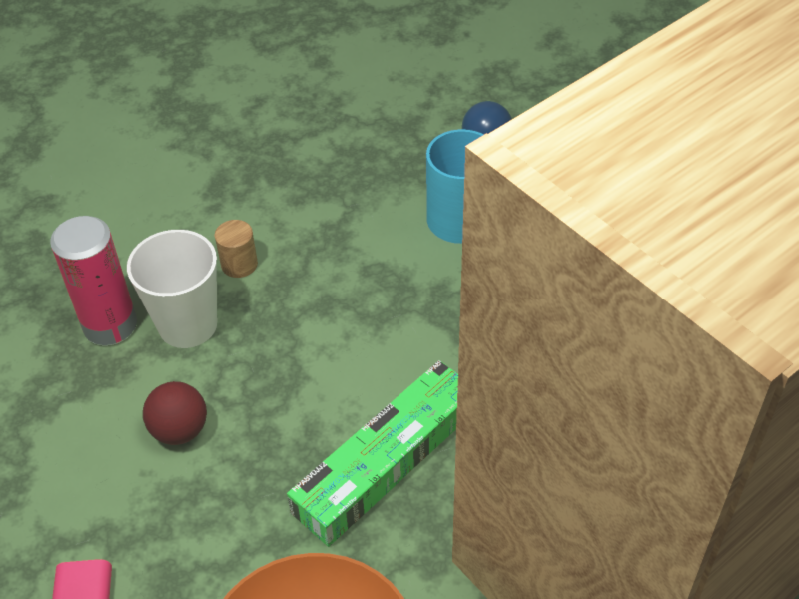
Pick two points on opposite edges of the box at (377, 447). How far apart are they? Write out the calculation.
Actual size ≈ 5.8 cm
Edge pixels: (360, 428), (405, 477)
Size in the image = sqrt((405 - 360)^2 + (477 - 428)^2) = 67 px
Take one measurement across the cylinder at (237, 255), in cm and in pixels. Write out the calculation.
Actual size ≈ 5.9 cm
Edge pixels: (230, 219), (241, 276)
Size in the image = sqrt((241 - 230)^2 + (276 - 219)^2) = 58 px
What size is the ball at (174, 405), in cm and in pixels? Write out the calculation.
Actual size ≈ 5.5 cm
Edge pixels: (174, 381), (174, 444)
Size in the image = 444 - 381 = 63 px
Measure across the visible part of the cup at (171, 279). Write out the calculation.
Actual size ≈ 11.2 cm
Edge pixels: (171, 230), (171, 345)
Size in the image = 345 - 230 = 115 px
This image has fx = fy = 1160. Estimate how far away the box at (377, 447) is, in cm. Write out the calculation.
Distance from the camera = focal length * actual size / size in the image = 1160 * 5.8 / 67 = 100.4 cm
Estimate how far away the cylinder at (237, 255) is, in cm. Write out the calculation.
Distance from the camera = focal length * actual size / size in the image = 1160 * 5.9 / 58 = 118.0 cm
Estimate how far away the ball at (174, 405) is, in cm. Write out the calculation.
Distance from the camera = focal length * actual size / size in the image = 1160 * 5.5 / 63 = 101.3 cm
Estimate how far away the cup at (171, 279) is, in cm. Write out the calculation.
Distance from the camera = focal length * actual size / size in the image = 1160 * 11.2 / 115 = 113.0 cm
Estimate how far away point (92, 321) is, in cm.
109.6
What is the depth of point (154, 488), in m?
1.025
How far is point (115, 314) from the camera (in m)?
1.097
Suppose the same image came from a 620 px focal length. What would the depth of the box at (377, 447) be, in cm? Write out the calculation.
Distance from the camera = focal length * actual size / size in the image = 620 * 5.8 / 67 = 53.7 cm
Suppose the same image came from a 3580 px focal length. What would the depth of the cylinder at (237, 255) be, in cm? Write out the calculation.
Distance from the camera = focal length * actual size / size in the image = 3580 * 5.9 / 58 = 364.2 cm
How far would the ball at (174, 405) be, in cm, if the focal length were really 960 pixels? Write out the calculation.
Distance from the camera = focal length * actual size / size in the image = 960 * 5.5 / 63 = 83.8 cm
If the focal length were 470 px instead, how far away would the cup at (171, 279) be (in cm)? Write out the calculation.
Distance from the camera = focal length * actual size / size in the image = 470 * 11.2 / 115 = 45.8 cm
